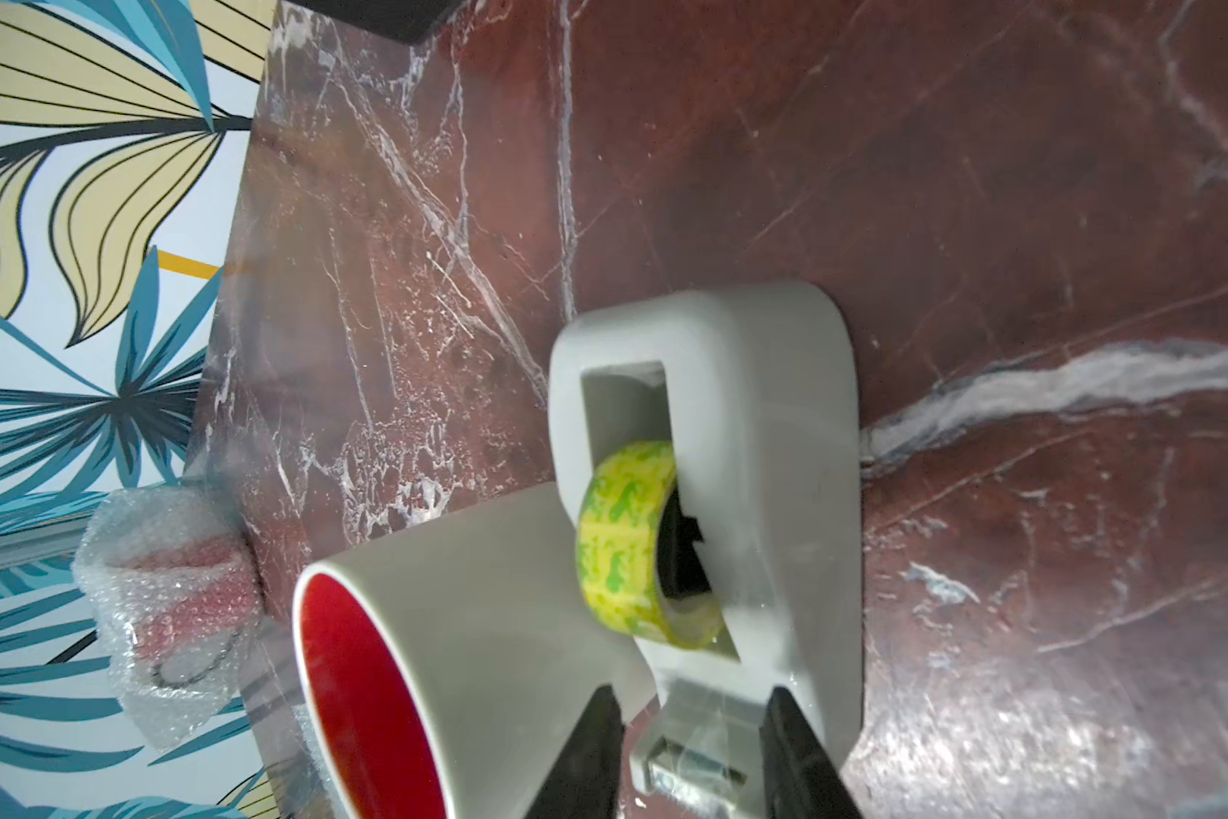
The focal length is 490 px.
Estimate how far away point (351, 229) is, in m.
0.254
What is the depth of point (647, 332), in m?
0.090
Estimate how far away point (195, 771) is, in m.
0.641
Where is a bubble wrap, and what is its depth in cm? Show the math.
Pixel: (161, 568)
Endpoints: (135, 489), (215, 712)
Apparent span = √((215 − 135)² + (712 − 489)²) = 237 px
Actual span ≈ 21.1 cm
Distance = focal length × actual span ÷ apparent span = 490 × 21.1 ÷ 237 = 43.6 cm
